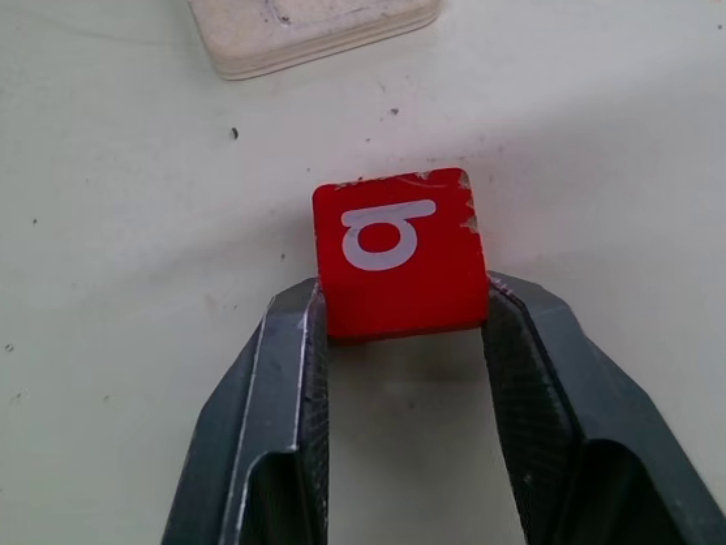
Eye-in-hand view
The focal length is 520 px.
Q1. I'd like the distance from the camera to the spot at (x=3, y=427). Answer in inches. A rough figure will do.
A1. Its depth is about 4in.

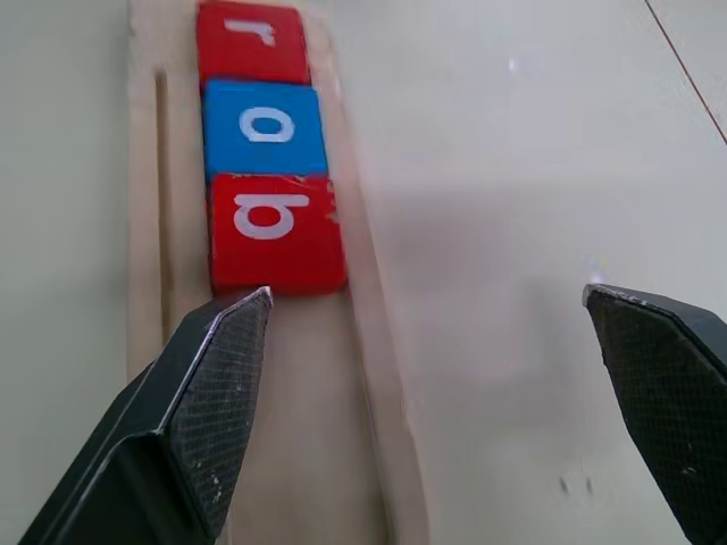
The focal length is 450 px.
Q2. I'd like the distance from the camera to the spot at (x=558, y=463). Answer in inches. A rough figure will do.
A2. Its depth is about 4in.

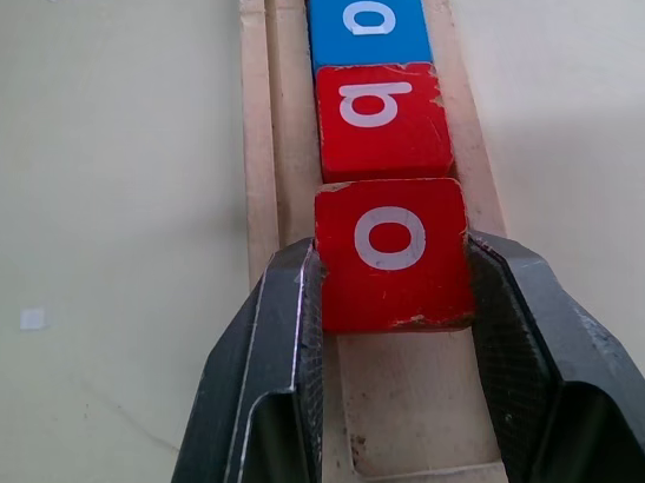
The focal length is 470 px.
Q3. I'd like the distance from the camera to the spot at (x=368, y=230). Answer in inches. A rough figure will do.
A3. Its depth is about 4in.

